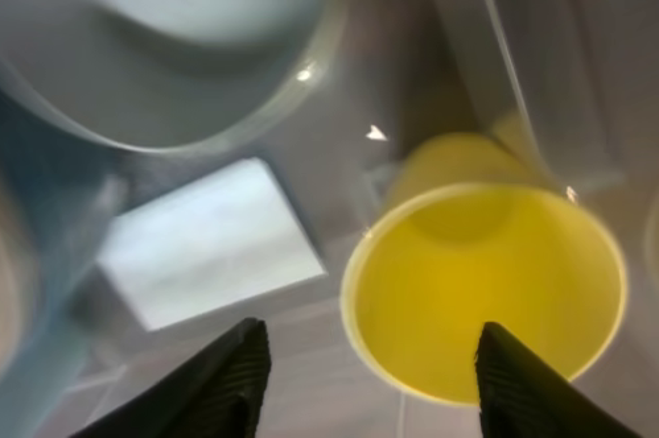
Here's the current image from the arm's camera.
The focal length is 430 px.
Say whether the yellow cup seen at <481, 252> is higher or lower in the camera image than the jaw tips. In the camera image, the yellow cup seen at <481, 252> appears higher than the jaw tips.
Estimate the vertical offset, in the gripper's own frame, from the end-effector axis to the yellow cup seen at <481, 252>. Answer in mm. Go 31 mm down.
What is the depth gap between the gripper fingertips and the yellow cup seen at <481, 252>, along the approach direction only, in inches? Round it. About 4 in, forward only.
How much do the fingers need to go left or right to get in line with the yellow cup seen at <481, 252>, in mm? Probably 51 mm right.
